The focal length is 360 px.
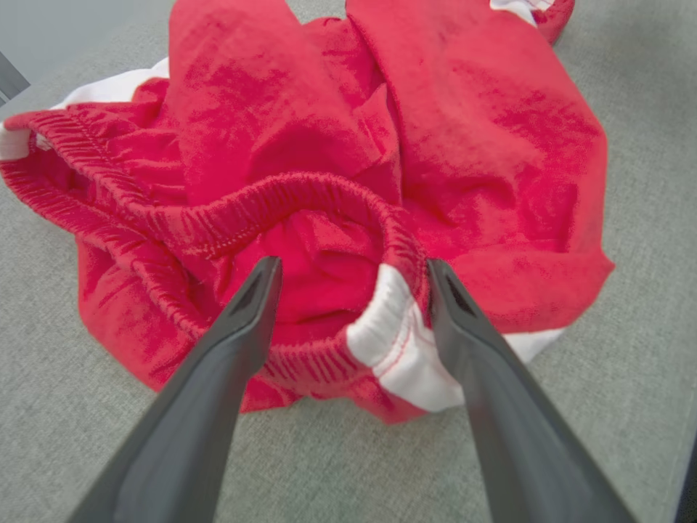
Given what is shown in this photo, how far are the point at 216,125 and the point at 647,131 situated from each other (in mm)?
209

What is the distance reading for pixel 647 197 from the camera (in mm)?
160

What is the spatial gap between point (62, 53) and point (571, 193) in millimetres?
682

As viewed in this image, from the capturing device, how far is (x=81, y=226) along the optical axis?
0.142m

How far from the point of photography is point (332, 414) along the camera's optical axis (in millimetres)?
124

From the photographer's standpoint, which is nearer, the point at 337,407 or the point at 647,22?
the point at 337,407

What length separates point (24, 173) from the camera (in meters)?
0.149

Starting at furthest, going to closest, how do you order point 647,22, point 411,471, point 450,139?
1. point 647,22
2. point 450,139
3. point 411,471

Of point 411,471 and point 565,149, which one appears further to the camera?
point 565,149

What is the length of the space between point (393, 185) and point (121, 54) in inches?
10.30

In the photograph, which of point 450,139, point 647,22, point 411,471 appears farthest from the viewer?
point 647,22

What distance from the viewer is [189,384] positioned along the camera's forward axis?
6.6cm

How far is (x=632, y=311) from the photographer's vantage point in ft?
0.457

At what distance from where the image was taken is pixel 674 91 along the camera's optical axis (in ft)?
0.620

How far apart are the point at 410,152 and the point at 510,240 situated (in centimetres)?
5.3

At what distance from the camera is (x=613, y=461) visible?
0.119m

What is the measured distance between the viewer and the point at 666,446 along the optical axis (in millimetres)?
121

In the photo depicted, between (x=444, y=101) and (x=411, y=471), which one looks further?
(x=444, y=101)

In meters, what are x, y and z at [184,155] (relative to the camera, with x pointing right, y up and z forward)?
(-0.063, 0.041, 0.132)

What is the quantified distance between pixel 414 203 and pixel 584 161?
73 millimetres

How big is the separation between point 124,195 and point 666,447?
0.714 ft

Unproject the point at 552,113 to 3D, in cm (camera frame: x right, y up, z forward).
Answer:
(8.9, 6.4, 15.1)

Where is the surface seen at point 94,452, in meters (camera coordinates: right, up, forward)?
(-0.091, -0.069, 0.123)
